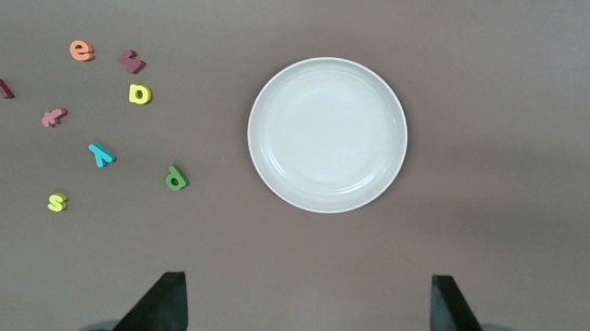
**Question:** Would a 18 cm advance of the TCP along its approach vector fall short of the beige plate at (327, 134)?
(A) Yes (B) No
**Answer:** A

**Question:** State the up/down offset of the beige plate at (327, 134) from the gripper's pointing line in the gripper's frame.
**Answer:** 1.4 cm up

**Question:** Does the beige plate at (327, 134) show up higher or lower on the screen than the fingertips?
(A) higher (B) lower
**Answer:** A

